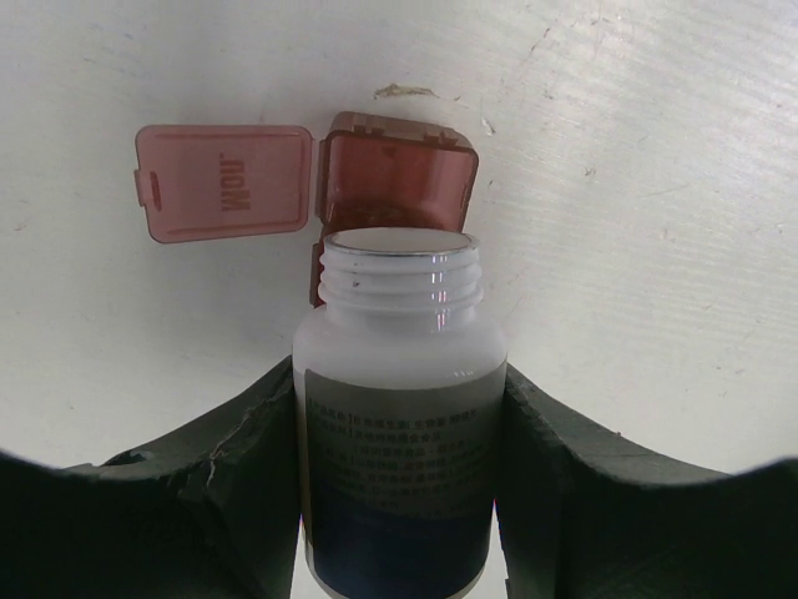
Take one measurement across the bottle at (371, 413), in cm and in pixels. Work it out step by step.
Physical size: about 4.6 cm
Endpoints: (297, 413), (499, 413)
Apparent size = 499 - 297 = 202 px
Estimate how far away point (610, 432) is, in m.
0.09
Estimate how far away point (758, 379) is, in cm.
20.0
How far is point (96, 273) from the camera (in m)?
0.16
